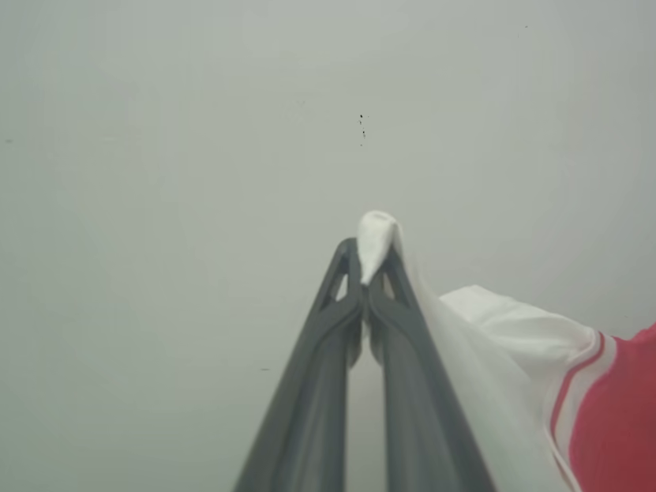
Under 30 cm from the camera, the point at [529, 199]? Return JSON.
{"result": false}
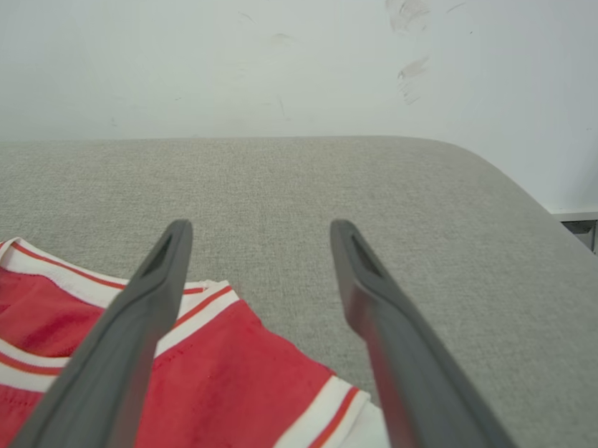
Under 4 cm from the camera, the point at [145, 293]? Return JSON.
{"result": false}
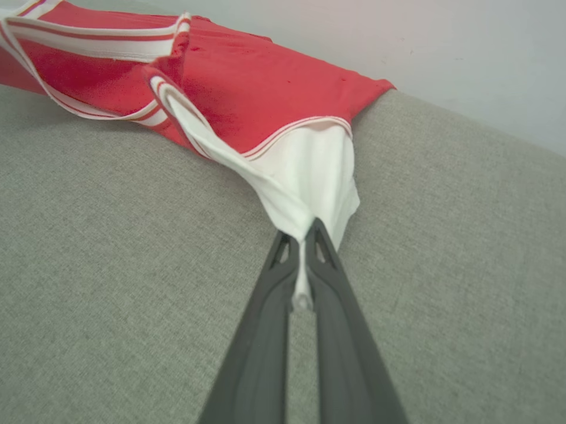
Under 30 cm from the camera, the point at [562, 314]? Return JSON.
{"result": true}
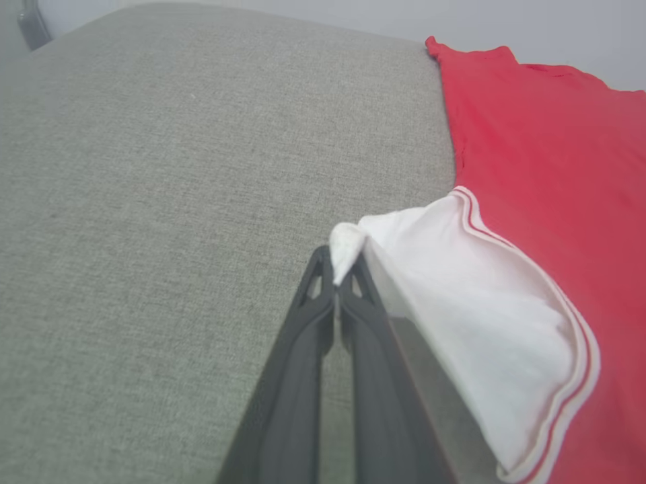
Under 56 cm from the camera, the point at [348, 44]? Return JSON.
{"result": true}
